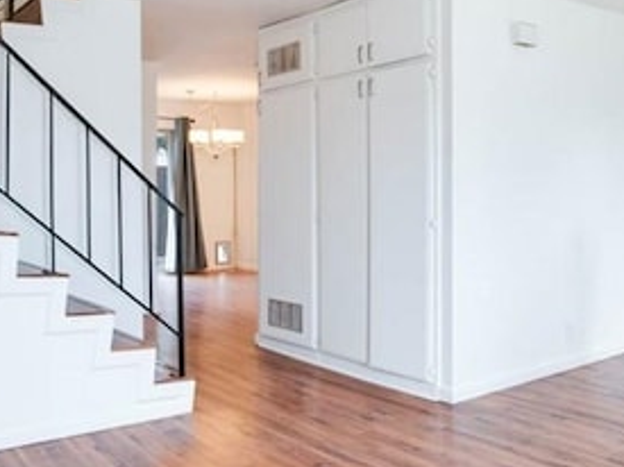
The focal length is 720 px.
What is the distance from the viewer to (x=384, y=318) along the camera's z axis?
4.66 meters

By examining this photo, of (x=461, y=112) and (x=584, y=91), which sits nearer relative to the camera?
(x=461, y=112)

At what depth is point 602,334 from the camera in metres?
5.33

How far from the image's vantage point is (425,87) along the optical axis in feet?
14.0

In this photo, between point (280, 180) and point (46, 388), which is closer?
point (46, 388)

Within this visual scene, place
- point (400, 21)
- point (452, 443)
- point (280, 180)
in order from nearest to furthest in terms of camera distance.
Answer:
point (452, 443) < point (400, 21) < point (280, 180)

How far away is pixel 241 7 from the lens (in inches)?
198

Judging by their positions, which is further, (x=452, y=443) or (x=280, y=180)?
(x=280, y=180)

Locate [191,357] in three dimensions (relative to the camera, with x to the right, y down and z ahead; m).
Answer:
(-0.89, 0.90, 5.54)

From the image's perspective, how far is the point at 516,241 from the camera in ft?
15.1

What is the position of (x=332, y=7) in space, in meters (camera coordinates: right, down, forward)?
(0.14, -1.57, 4.86)

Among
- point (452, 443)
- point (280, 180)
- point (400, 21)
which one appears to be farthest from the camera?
point (280, 180)

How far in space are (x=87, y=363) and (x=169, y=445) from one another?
611mm

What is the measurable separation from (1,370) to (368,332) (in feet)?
7.24

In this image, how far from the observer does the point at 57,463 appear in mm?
3454

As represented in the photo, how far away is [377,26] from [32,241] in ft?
8.45

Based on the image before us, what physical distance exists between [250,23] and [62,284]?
2.76m

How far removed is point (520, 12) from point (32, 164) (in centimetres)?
325

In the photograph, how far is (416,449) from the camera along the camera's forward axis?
11.7ft

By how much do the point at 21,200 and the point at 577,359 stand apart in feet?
12.6

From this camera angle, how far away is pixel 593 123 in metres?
5.12

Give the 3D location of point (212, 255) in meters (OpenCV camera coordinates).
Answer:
(-1.53, 0.29, 11.25)

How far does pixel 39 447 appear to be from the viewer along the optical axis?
3653 mm
